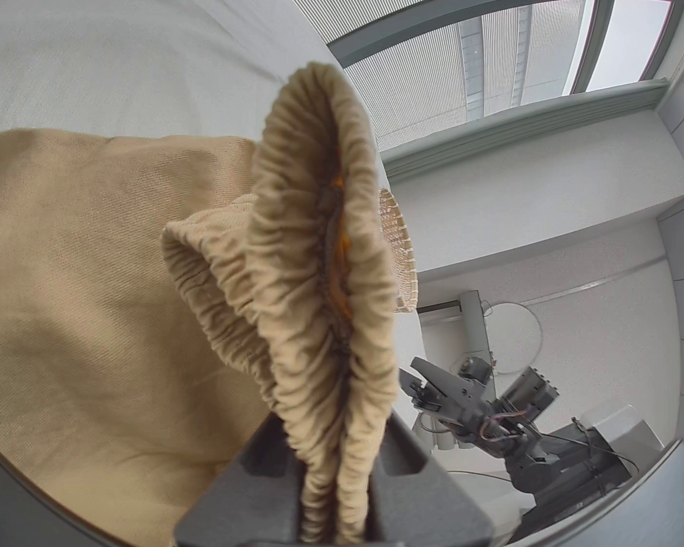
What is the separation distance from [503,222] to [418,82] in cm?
114.3

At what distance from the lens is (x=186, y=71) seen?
0.18m

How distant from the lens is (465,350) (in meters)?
2.24

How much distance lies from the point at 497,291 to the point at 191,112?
8.298ft

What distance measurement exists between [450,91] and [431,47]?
1.150 feet

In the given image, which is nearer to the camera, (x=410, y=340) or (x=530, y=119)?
(x=410, y=340)

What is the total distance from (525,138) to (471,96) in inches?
24.37

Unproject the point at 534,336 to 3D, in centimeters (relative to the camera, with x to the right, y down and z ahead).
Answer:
(184.2, 63.7, 206.3)

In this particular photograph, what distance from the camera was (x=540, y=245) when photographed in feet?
5.35

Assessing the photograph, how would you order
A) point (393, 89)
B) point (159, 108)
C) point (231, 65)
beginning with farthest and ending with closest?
point (393, 89) → point (231, 65) → point (159, 108)

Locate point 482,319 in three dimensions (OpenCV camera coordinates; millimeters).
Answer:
(1225, 419, 2044)

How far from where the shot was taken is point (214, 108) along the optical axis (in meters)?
0.22

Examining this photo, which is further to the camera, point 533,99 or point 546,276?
point 546,276

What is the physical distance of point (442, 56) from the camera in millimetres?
957

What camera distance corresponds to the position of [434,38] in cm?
85.9

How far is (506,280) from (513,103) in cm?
148.4

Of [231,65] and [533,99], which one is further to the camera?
[533,99]

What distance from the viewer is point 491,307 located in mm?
2206

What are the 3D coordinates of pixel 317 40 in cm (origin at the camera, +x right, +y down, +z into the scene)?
(-8.0, -86.3, 70.2)

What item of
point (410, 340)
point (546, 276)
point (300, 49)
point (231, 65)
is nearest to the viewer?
point (231, 65)

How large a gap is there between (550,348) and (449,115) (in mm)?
2222

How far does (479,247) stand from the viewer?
67.94 inches

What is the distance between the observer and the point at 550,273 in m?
1.94
